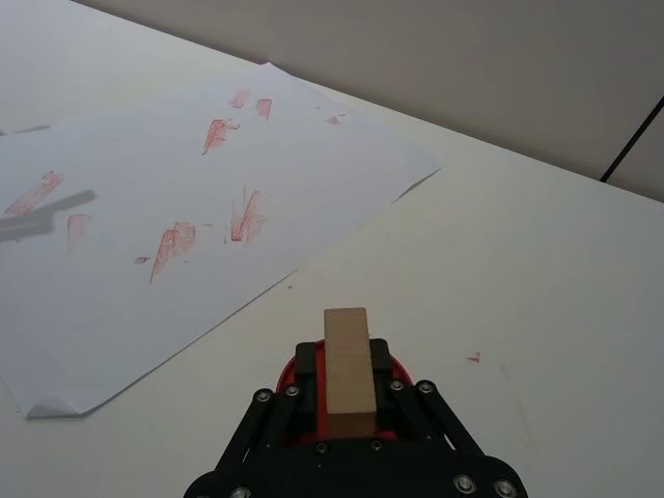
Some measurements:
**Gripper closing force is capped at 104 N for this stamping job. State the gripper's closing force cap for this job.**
104 N

**Find the distance between the spot at pixel [101, 395] and the camera. (Unit: centimeters) Format: JSON**
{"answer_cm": 18.3}

**For the light-brown wooden stamp at [348, 369] and the spot at pixel [338, 157], which is farther from the camera? Format: JSON**
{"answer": "spot at pixel [338, 157]"}

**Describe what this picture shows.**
A black and red robotic gripper holds a wooden block above a white surface, where a sheet of white paper is covered with patchy red marks.

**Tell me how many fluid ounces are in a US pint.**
There are 16 US fluid ounces in a US pint.

**The spot at pixel [416, 67] or the spot at pixel [304, 372], which one's closer? Format: JSON**
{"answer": "spot at pixel [304, 372]"}

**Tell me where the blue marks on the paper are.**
The marks are red, not blue.

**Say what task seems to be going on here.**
The gripper seems to be stamping red marks onto a sheet of paper with a wooden block.

**Kindly provide the distance between the spot at pixel [338, 157] and the light-brown wooden stamp at [348, 369]. (Unit: centimeters) Format: JSON**
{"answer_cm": 21.5}

